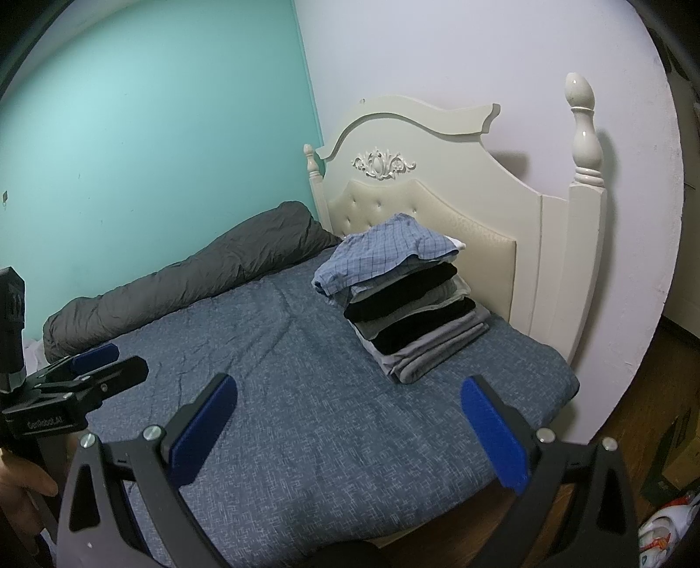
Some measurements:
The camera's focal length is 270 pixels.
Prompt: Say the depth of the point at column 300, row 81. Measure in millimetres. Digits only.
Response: 1168

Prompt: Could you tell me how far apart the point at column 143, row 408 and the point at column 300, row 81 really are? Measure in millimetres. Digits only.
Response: 1732

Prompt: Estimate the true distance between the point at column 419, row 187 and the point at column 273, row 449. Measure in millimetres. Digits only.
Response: 751

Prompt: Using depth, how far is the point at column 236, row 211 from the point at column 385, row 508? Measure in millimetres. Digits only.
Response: 1465

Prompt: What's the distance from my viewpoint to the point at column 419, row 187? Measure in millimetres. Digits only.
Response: 707

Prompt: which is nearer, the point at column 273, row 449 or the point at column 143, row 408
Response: point at column 273, row 449

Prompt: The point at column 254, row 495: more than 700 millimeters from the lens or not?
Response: no

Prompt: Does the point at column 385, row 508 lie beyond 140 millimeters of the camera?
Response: yes

